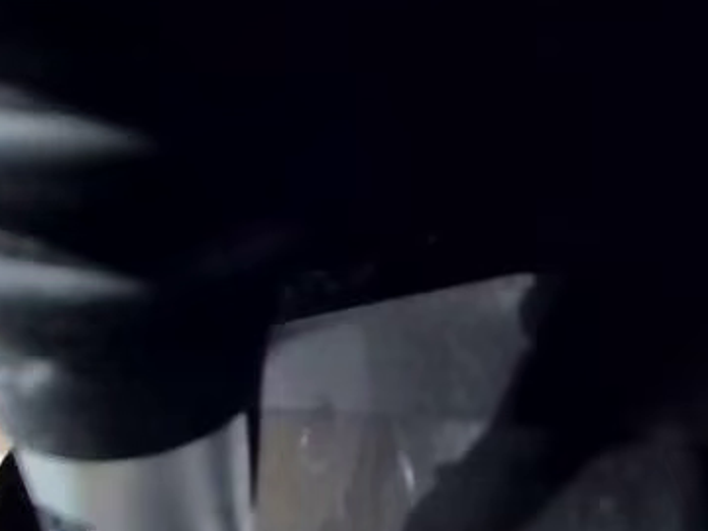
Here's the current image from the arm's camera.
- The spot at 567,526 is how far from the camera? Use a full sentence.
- The estimated depth of the spot at 567,526 from the camera is 12.9 centimeters.
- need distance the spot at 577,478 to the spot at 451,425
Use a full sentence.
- Between the spot at 577,478 and the spot at 451,425, the distance is 3.1 centimeters.
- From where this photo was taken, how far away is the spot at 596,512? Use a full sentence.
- The camera is separated from the spot at 596,512 by 12.7 centimeters.
